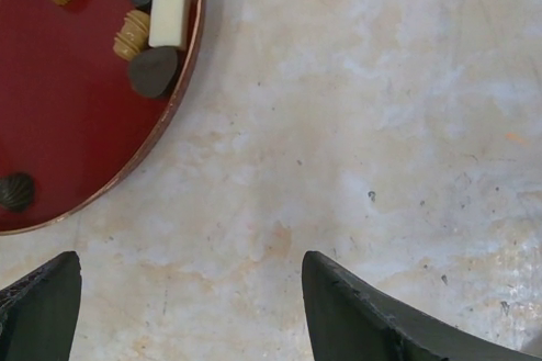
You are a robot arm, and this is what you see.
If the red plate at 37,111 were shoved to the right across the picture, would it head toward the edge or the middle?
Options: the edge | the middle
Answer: the middle
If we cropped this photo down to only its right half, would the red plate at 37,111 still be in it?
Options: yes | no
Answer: no
